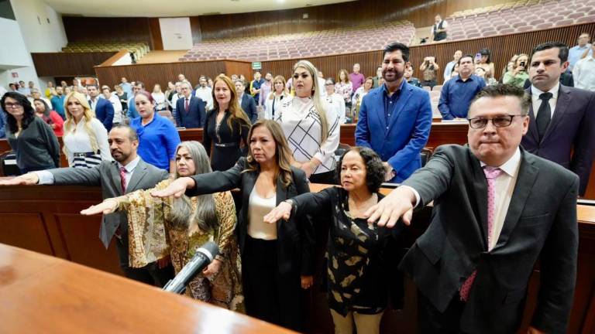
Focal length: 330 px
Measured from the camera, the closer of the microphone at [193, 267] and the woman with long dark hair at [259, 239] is the microphone.
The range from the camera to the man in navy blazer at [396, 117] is 2.02 m.
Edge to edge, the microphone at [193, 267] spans 0.04 m.
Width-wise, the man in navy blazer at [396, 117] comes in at 0.44 m.
